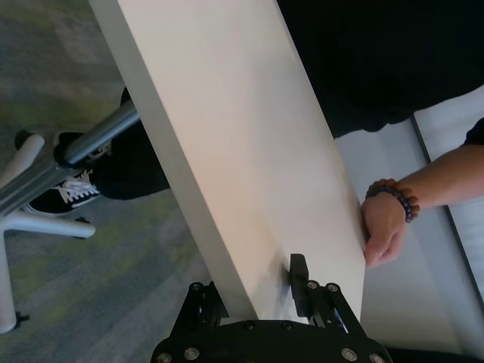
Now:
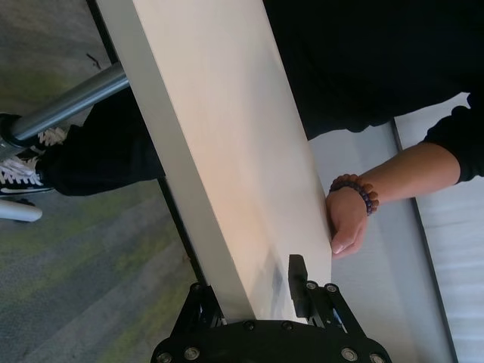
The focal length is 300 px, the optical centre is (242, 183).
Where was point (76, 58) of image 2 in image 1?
[123, 82]
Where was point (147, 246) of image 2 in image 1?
[193, 240]
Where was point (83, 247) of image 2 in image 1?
[143, 242]
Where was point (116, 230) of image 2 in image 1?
[168, 227]
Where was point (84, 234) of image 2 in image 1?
[143, 231]
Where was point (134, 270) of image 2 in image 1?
[185, 261]
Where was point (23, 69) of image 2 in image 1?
[86, 96]
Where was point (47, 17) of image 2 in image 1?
[99, 51]
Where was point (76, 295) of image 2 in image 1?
[141, 282]
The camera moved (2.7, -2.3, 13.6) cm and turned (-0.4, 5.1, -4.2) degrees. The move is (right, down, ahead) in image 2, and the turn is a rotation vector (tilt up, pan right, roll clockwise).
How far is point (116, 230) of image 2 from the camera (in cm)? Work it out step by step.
Same point in image 1: (168, 227)
Lens distortion: small
Without the rotation = (168, 227) rotated by (0.4, -5.1, 4.2) degrees = (136, 219)
Parallax in x = 136 - 116 = 20 px
Pixels from centre = 136 - 242 = -106 px
Depth = (focal length · move right - pixels from centre · move ahead) / parallax = (300 · 2.7 - (-106) · 13.6) / 20 = (810 - (-1441.6)) / 20 = 2251.6 / 20 = 112.6 cm
